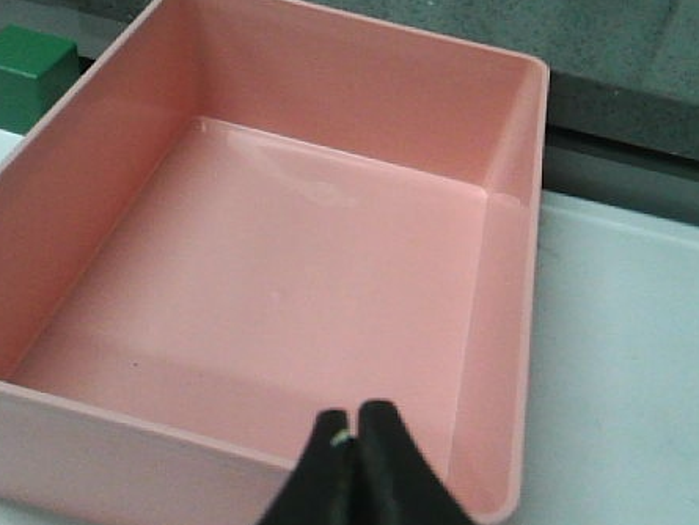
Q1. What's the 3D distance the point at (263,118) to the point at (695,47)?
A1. 12.0 inches.

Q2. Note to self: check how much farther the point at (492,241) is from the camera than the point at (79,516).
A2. 5.4 inches.

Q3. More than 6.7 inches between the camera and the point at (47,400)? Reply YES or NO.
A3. YES.

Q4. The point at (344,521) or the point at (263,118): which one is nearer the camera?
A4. The point at (344,521).

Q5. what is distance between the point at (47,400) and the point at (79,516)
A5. 3.6 inches.

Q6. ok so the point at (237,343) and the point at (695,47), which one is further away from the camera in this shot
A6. The point at (695,47).

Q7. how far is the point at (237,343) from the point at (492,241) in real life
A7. 6.5 inches.

